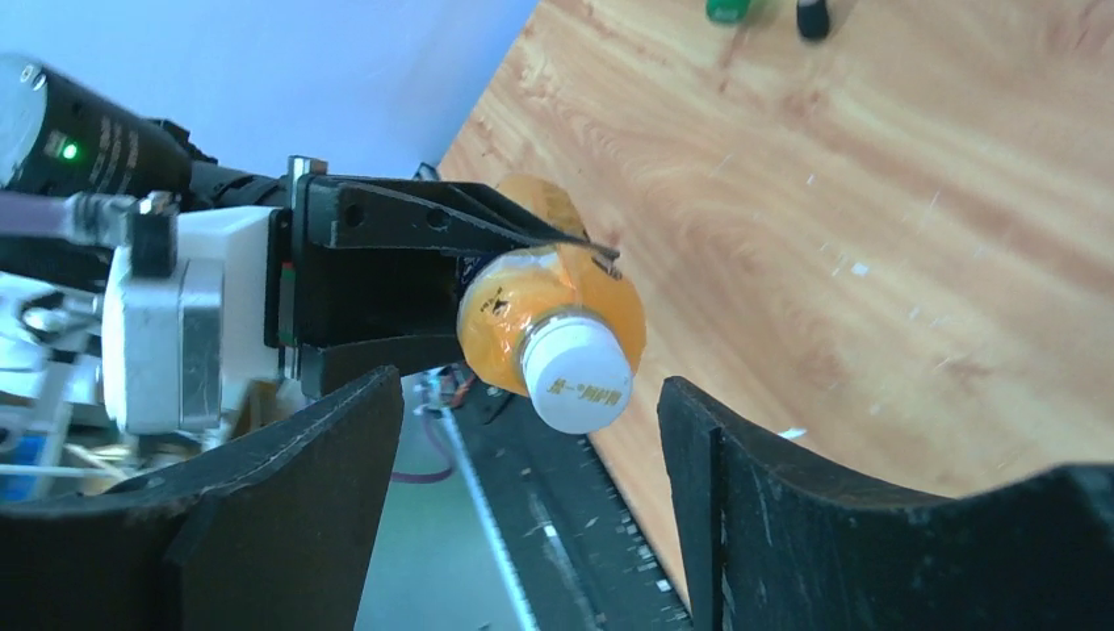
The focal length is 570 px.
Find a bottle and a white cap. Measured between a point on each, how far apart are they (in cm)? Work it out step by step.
Bottle: pixel (551, 321), depth ≈ 17.1 cm
White cap: pixel (578, 375), depth ≈ 15.8 cm
Difference across the image ≈ 1.7 cm
Depth difference = 17.1 - 15.8 = 1.3 cm
Distance = sqrt(difference across the image^2 + depth difference^2) = sqrt(1.7^2 + 1.3^2) = 2.1 cm
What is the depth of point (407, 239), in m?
0.200
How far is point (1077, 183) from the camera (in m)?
0.257
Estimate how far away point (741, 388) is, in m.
0.351
